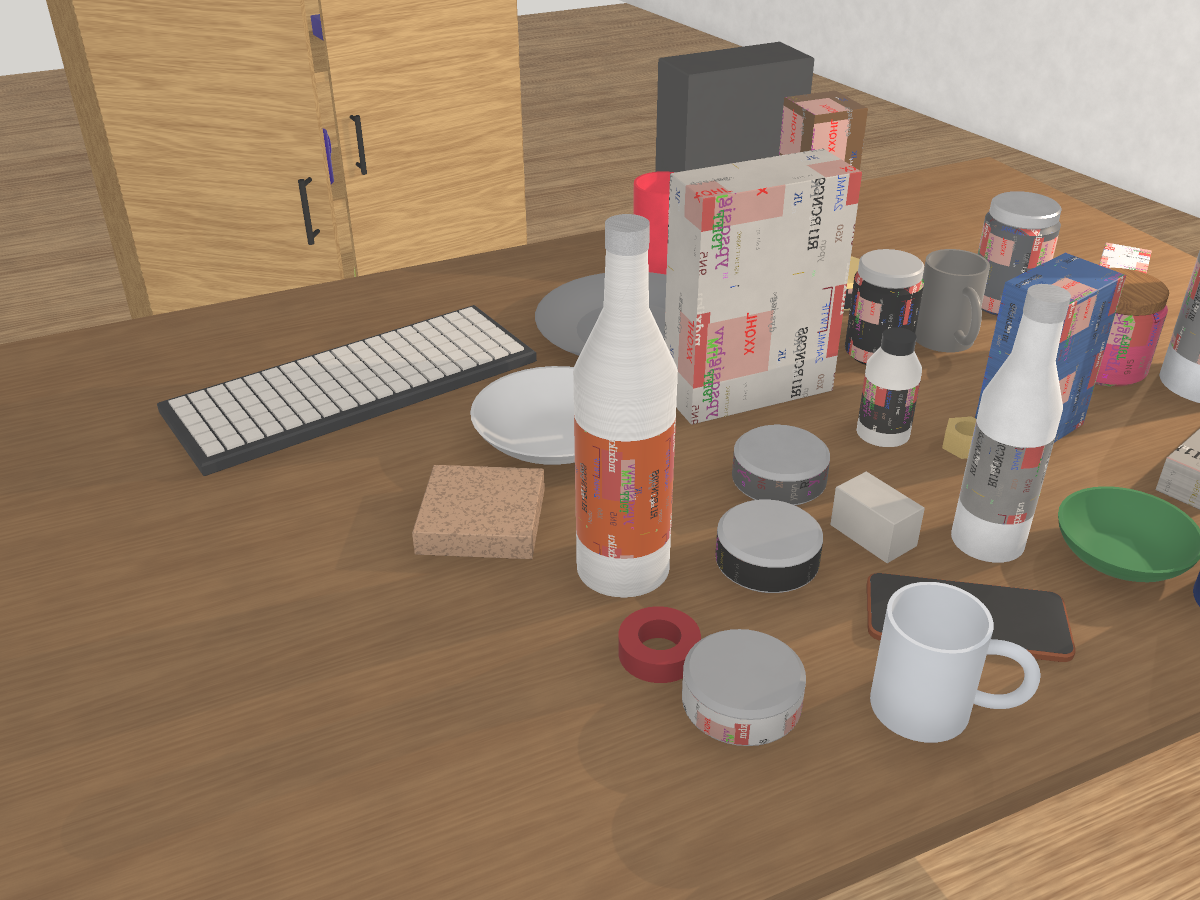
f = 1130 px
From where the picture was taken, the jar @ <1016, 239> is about 1222 millimeters away.
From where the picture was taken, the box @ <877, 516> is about 920 millimeters away.
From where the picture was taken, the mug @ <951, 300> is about 1181 millimeters away.
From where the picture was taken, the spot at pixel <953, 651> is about 731 millimeters away.
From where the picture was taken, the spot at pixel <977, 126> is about 3994 millimeters away.
